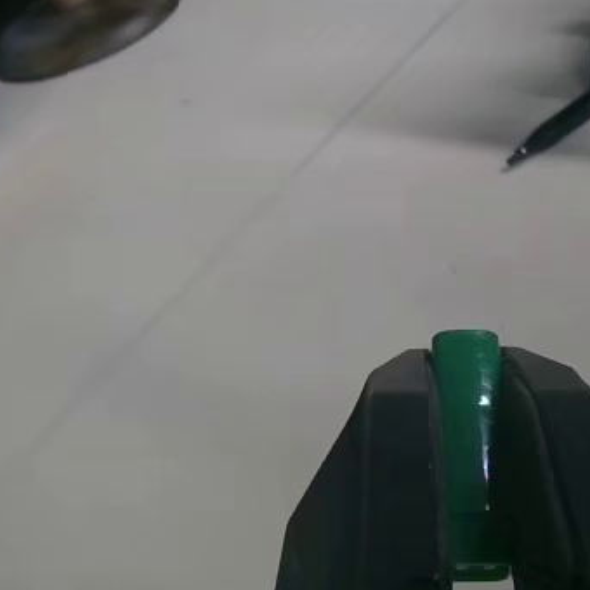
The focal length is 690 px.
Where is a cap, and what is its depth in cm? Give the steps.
Position in the image: (467, 403)
Edge pixels: (465, 330), (473, 579)
Size in pixels = sqrt((473 - 465)**2 + (579 - 330)**2) = 249 px
Actual size ~ 3.2 cm
Distance = focal length * actual size / size in pixels = 690 * 3.2 / 249 = 8.9 cm
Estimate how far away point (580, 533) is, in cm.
6.2
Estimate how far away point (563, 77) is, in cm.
33.5
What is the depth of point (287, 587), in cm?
6.3
